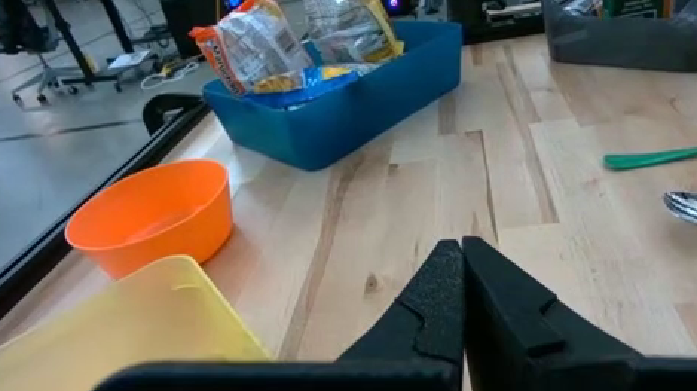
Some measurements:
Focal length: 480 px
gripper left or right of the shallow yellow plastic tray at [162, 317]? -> right
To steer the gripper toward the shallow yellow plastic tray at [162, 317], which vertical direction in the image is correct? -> down
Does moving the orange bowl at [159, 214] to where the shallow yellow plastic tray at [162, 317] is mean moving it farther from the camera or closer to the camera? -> closer
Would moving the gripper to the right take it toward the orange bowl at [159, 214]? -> no
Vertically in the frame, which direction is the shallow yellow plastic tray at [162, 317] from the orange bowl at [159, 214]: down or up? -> down
